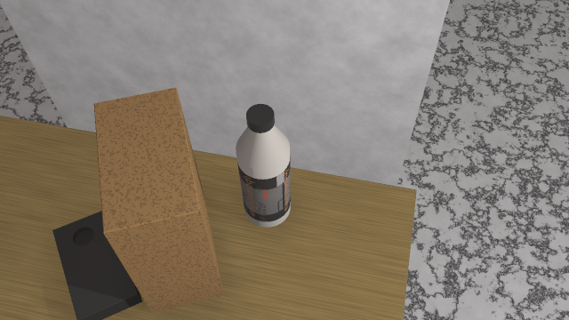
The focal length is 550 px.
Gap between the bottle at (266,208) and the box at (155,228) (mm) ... 49
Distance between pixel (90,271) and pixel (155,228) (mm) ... 211
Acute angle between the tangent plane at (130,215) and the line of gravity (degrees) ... 90
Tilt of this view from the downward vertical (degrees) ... 35
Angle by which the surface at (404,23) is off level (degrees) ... 90
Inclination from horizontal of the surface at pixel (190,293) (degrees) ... 90
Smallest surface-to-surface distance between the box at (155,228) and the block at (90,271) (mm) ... 10
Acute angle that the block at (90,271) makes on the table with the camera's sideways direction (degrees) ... 64
